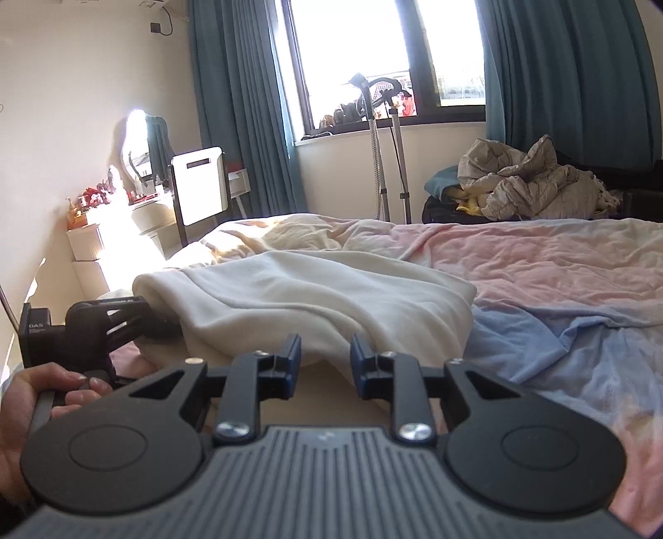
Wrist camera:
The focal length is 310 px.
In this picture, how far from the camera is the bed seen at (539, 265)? 42 centimeters, roughly.
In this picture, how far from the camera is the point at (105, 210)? 107 centimeters, roughly.
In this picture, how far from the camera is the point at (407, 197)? 140 centimeters, roughly.
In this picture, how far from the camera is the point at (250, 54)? 162 centimeters, roughly.
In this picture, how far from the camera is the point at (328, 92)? 187 centimeters, roughly.
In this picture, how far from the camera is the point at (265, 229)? 67 centimeters, roughly.
